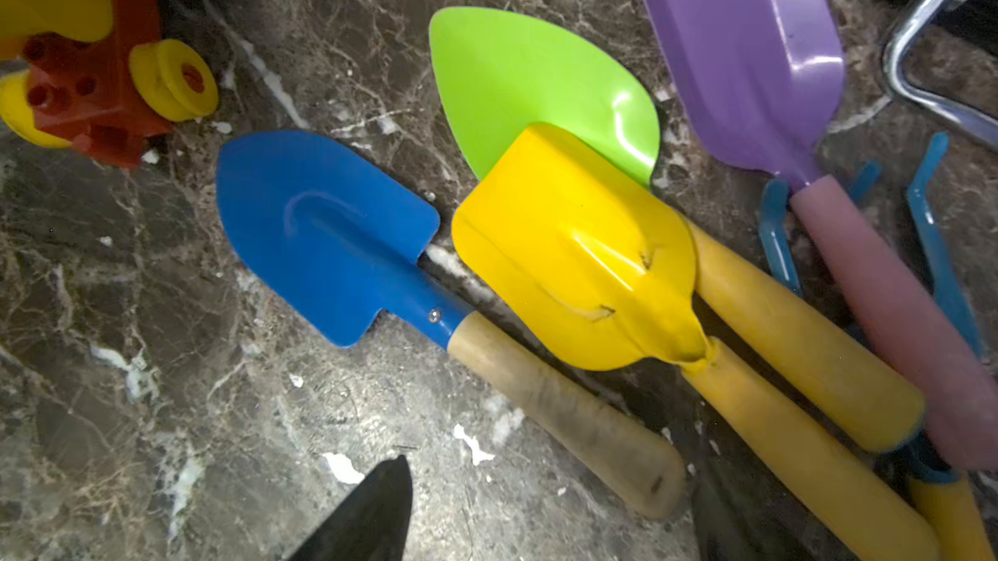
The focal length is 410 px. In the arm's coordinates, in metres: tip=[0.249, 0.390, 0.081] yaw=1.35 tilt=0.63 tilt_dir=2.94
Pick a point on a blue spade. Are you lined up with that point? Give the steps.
Blue spade: at (323, 233)
Going straight down, the gripper lands at: (551, 428)
Offset right in the picture ≈ -0.091 m
Offset up in the picture ≈ 0.064 m
Picture right, in the arm's axes = (cos(yaw), sin(yaw)) = (cos(1.35), sin(1.35)) = (0.219, 0.976)
Picture up, in the arm's axes = (-sin(yaw), cos(yaw)) = (-0.976, 0.219)
Move = offset right × picture right + offset up × picture up = -0.091 × (0.219, 0.976) + 0.064 × (-0.976, 0.219) = (-0.082, -0.075) m
Goal = tip + move = (0.249, 0.390) + (-0.082, -0.075) = (0.167, 0.315) m
Length of the move = √((-0.082)² + (-0.075)²) = 0.111 m
Lined up (within 0.02 m)? 0.111 ≥ 0.02, so no
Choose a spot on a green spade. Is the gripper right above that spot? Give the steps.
Green spade: at (525, 83)
Going straight down, the gripper lands at: (551, 428)
Offset right in the picture ≈ -0.012 m
Offset up in the picture ≈ 0.120 m
Picture right, in the arm's axes = (cos(yaw), sin(yaw)) = (cos(1.35), sin(1.35)) = (0.219, 0.976)
Picture up, in the arm's axes = (-sin(yaw), cos(yaw)) = (-0.976, 0.219)
Move = offset right × picture right + offset up × picture up = -0.012 × (0.219, 0.976) + 0.120 × (-0.976, 0.219) = (-0.120, 0.015) m
Goal = tip + move = (0.249, 0.390) + (-0.120, 0.015) = (0.129, 0.405) m
Length of the move = √((-0.120)² + 0.015²) = 0.121 m
Lined up (within 0.02 m)? 0.121 ≥ 0.02, so no
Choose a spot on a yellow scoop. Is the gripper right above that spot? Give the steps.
Yellow scoop: at (575, 247)
Going straight down, the gripper lands at: (551, 428)
Offset right in the picture ≈ 0.008 m
Offset up in the picture ≈ 0.057 m
Picture right, in the arm's axes = (cos(yaw), sin(yaw)) = (cos(1.35), sin(1.35)) = (0.219, 0.976)
Picture up, in the arm's axes = (-sin(yaw), cos(yaw)) = (-0.976, 0.219)
Move = offset right × picture right + offset up × picture up = 0.008 × (0.219, 0.976) + 0.057 × (-0.976, 0.219) = (-0.054, 0.020) m
Goal = tip + move = (0.249, 0.390) + (-0.054, 0.020) = (0.195, 0.410) m
Length of the move = √((-0.054)² + 0.020²) = 0.058 m
Lined up (within 0.02 m)? 0.058 ≥ 0.02, so no
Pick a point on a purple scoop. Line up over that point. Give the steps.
Purple scoop: at (745, 45)
Going straight down, the gripper lands at: (551, 428)
Offset right in the picture ≈ 0.079 m
Offset up in the picture ≈ 0.138 m
Picture right, in the arm's axes = (cos(yaw), sin(yaw)) = (cos(1.35), sin(1.35)) = (0.219, 0.976)
Picture up, in the arm's axes = (-sin(yaw), cos(yaw)) = (-0.976, 0.219)
Move = offset right × picture right + offset up × picture up = 0.079 × (0.219, 0.976) + 0.138 × (-0.976, 0.219) = (-0.117, 0.107) m
Goal = tip + move = (0.249, 0.390) + (-0.117, 0.107) = (0.132, 0.497) m
Length of the move = √((-0.117)² + 0.107²) = 0.159 m
Lined up before the move (within 0.02 m)? 0.159 ≥ 0.02, so no
